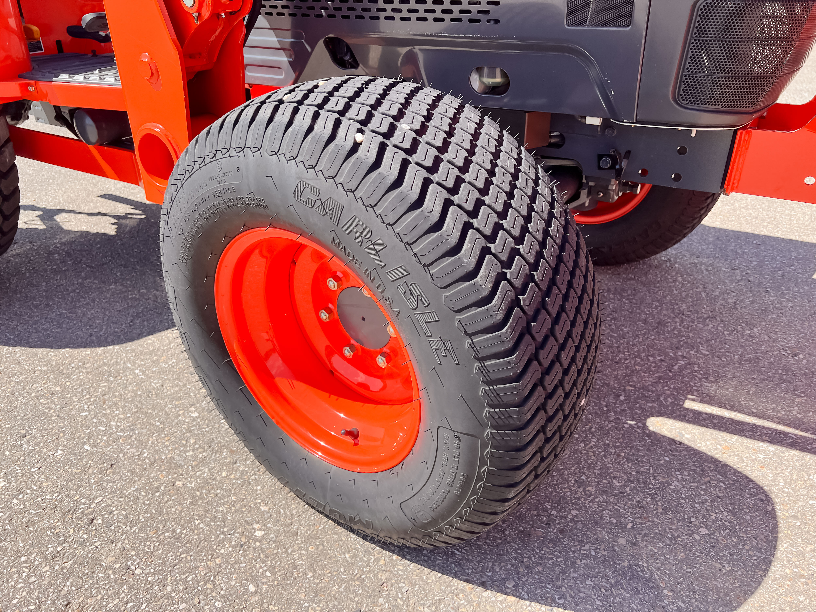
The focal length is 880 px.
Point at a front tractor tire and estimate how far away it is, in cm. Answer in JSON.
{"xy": [383, 302], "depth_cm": 93.7}
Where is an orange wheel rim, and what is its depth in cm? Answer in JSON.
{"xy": [317, 351], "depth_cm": 119.0}
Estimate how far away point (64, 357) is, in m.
1.451
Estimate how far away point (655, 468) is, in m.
1.202
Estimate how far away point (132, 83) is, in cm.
119.2
